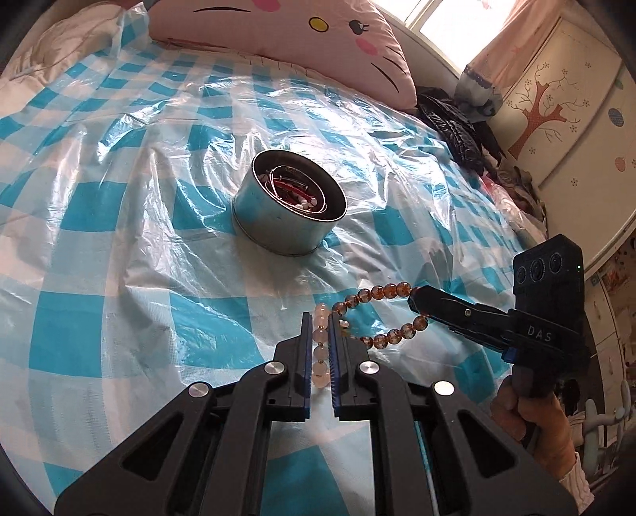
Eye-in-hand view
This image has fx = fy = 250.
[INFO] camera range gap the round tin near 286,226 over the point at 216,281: 2.9 centimeters.
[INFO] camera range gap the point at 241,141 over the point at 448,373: 8.1 centimeters.
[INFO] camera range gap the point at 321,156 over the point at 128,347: 23.3 centimeters.
